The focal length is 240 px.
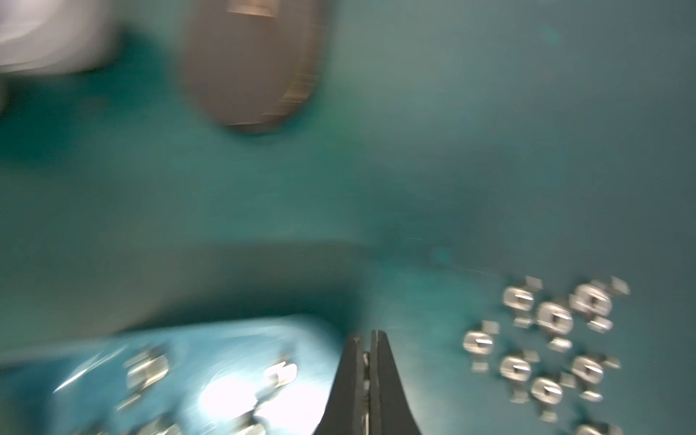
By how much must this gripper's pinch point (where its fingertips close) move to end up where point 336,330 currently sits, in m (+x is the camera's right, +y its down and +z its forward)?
(-0.014, 0.037, 0.105)

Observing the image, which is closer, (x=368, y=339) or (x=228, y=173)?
(x=368, y=339)

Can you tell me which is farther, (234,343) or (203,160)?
(203,160)

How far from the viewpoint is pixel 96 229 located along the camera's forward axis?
219 millimetres

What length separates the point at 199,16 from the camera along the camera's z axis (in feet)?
0.772

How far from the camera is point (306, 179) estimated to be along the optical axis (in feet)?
0.732

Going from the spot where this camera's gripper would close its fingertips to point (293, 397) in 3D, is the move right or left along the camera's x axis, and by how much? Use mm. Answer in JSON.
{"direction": "left", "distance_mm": 48}

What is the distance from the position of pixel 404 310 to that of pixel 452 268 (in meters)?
0.052

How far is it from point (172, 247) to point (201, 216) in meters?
0.035

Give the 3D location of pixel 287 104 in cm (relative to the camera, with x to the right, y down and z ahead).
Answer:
(-5.3, -9.2, 21.7)

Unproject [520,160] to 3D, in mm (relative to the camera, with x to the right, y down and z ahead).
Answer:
(158, -47, 222)

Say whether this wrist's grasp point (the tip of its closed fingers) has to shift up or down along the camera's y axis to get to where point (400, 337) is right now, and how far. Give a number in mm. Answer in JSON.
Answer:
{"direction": "down", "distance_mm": 41}

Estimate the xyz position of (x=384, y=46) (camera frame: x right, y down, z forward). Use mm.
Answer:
(37, -159, 245)

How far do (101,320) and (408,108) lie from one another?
0.321 metres

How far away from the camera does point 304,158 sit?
0.227 m

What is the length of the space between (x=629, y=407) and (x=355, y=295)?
223 mm

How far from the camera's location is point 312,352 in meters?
0.197

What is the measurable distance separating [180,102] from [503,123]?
1.022 feet

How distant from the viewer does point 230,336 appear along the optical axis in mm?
201

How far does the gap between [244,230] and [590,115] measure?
0.337m

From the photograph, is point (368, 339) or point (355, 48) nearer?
point (368, 339)

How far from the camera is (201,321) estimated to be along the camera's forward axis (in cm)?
20.4

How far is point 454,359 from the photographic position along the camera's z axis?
0.192m

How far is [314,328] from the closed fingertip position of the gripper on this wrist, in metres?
0.116

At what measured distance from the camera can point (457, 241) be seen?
0.689 feet
